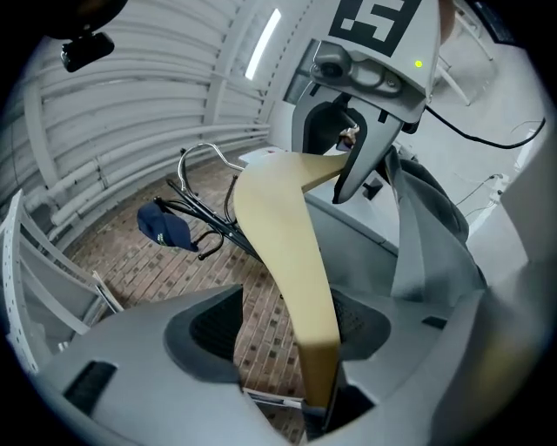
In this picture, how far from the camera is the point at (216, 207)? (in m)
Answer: I'd estimate 1.091 meters.
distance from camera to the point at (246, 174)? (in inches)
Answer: Depth: 4.0 inches.
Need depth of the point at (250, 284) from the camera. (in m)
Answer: Roughly 0.780 meters from the viewpoint.
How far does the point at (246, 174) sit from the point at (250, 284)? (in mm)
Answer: Just about 823 millimeters.
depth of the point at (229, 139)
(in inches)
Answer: 69.4 inches or so.
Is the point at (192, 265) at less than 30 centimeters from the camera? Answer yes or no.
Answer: No.
